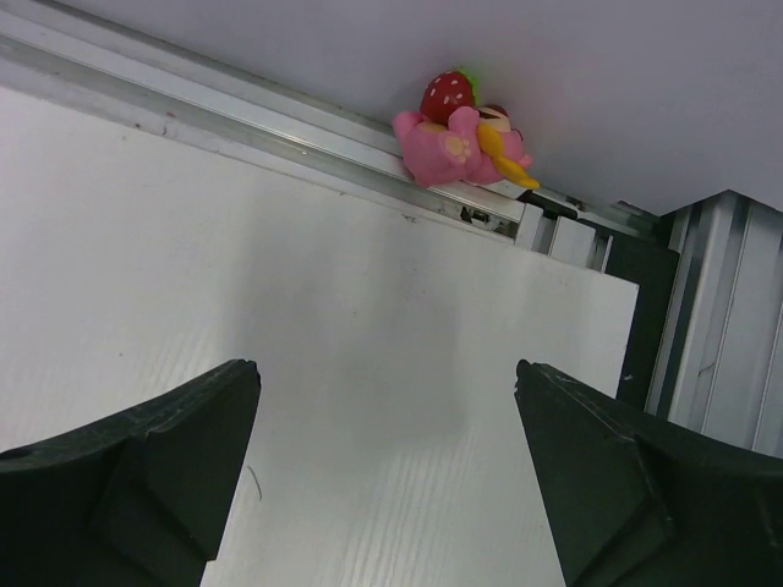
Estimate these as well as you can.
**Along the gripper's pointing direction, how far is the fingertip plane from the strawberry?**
10.4 centimeters

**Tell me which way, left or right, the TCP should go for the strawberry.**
right

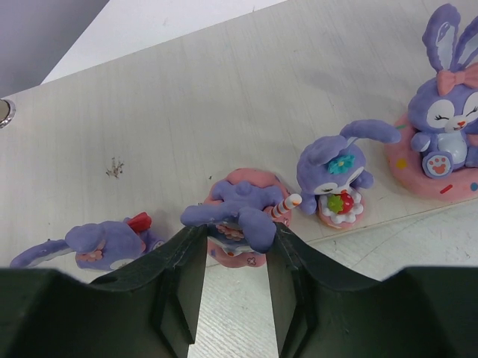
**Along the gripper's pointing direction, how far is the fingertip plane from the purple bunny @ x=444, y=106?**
4.4 centimeters

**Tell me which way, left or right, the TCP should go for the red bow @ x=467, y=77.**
right

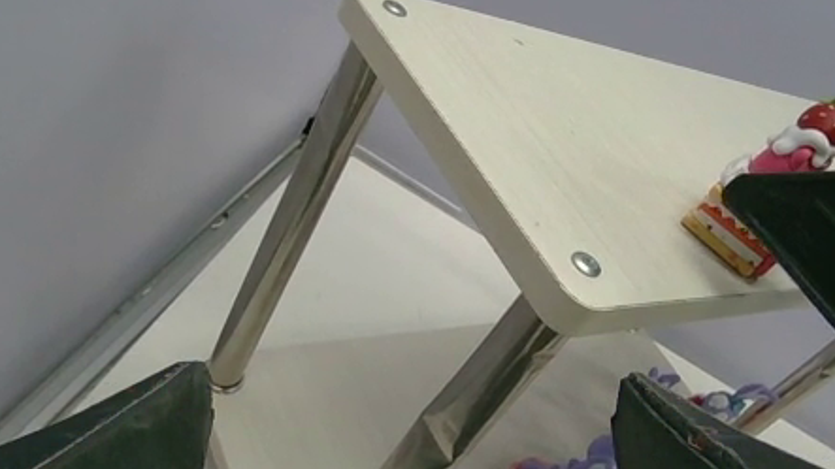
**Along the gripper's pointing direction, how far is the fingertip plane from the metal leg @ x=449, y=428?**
7.3 centimeters

